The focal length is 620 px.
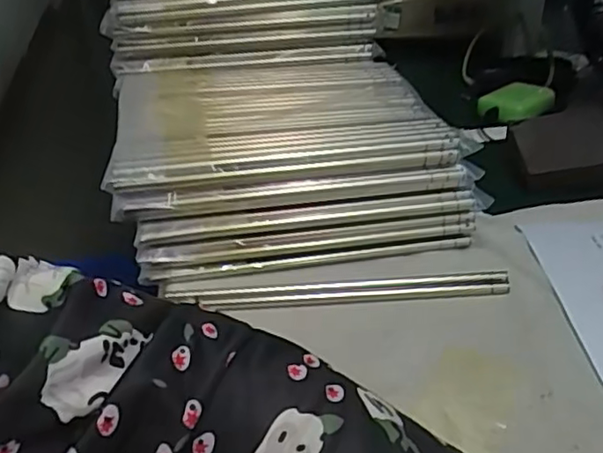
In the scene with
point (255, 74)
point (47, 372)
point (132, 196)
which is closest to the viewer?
point (47, 372)

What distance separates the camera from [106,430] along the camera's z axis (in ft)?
0.601

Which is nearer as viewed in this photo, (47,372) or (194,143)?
(47,372)

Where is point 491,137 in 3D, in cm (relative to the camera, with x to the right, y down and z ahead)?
(19.9, -9.3, 65.4)

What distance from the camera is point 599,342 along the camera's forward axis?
0.366 metres

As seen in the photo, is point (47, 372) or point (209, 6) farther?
point (209, 6)

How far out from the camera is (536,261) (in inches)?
17.10

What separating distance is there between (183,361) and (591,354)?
26.3cm

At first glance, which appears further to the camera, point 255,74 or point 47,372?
point 255,74

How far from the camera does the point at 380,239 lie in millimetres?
447

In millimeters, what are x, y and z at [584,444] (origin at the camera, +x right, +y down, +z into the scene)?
(141, 108, 310)

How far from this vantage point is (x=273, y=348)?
21.8cm

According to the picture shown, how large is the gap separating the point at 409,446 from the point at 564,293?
9.73 inches

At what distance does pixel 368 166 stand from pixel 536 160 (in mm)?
183

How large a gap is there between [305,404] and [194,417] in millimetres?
35

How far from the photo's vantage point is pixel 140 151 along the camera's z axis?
41.2 cm

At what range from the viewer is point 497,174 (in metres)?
0.519

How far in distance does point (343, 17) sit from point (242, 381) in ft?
1.466

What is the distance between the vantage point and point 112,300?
0.210m

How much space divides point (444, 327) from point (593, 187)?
8.32 inches

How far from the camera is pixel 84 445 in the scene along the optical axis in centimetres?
18.0

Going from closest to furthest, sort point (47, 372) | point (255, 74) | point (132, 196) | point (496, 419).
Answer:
point (47, 372) → point (496, 419) → point (132, 196) → point (255, 74)

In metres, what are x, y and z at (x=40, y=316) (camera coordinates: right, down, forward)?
(-0.080, 0.028, 0.191)
